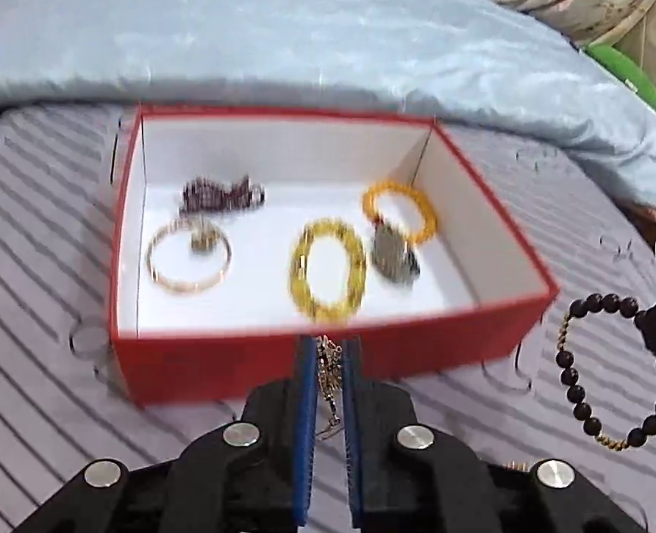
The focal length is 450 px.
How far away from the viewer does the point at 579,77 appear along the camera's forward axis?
751 millimetres

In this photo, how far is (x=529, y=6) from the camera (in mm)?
1074

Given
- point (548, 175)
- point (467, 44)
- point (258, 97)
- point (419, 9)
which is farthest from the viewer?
point (419, 9)

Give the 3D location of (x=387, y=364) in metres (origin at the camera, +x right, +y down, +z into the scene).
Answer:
(0.031, 0.051, 0.231)

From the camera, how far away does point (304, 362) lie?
108mm

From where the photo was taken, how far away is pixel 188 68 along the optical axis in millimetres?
394

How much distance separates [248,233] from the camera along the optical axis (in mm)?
307

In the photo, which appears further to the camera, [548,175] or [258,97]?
[548,175]

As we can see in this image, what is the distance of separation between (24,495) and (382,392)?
0.186 m

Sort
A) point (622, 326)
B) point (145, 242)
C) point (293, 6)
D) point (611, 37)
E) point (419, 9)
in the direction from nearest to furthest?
point (145, 242) < point (622, 326) < point (293, 6) < point (419, 9) < point (611, 37)

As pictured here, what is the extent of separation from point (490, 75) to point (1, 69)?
614mm

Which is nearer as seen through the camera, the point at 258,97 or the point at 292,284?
the point at 292,284

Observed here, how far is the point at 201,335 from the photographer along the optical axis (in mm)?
172

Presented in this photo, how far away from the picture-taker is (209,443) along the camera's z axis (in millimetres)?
79

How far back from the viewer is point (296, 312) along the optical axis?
27.1cm

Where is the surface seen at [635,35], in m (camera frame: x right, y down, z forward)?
(0.946, -0.683, 1.013)

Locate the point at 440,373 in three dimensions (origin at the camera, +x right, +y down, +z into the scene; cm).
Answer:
(6.7, 6.5, 26.0)

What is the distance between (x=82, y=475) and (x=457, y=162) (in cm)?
31.1

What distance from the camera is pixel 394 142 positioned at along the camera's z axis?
0.350 metres

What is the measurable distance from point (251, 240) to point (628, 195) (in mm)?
572

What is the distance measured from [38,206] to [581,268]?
44.1 centimetres

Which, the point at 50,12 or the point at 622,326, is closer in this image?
the point at 622,326

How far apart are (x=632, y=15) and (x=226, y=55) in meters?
1.260
